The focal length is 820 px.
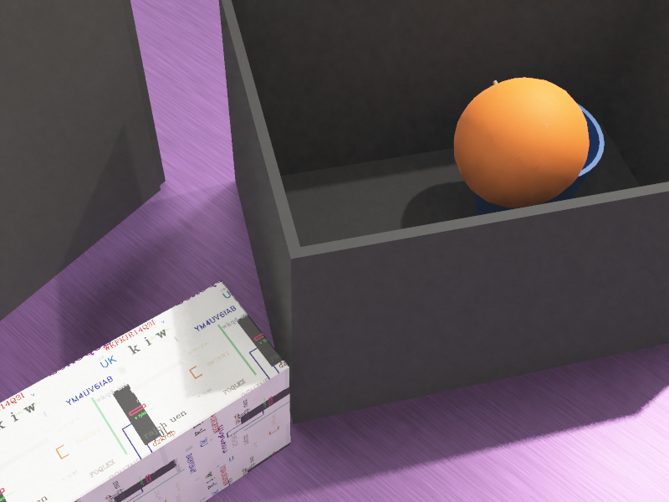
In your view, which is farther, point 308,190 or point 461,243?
point 308,190

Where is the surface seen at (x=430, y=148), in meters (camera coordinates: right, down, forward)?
(0.073, -0.078, 0.628)

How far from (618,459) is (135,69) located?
0.377 meters

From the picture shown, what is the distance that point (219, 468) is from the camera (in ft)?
1.461

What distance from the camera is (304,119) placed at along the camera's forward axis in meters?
0.570

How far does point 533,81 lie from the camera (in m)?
0.462

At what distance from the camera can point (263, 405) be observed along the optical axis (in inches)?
16.71

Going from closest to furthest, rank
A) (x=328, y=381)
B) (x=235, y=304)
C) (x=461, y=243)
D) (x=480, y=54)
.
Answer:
(x=461, y=243), (x=235, y=304), (x=328, y=381), (x=480, y=54)

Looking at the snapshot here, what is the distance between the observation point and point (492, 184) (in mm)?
462

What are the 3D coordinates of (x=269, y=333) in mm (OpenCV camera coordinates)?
(-42, 53, 534)

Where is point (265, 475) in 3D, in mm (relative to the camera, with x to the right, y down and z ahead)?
(-40, 130, 477)

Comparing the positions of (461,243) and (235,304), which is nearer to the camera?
(461,243)

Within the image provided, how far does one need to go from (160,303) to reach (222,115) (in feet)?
0.586

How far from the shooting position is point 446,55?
0.555 m

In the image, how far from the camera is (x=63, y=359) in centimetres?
51.7

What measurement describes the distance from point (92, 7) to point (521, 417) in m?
0.347

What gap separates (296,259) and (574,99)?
0.350m

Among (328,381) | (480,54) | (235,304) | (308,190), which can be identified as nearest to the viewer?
(235,304)

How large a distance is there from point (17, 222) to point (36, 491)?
0.188 metres

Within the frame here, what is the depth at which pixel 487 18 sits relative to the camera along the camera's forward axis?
538 mm

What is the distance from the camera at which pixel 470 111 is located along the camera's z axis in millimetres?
468

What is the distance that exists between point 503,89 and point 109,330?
0.943 feet
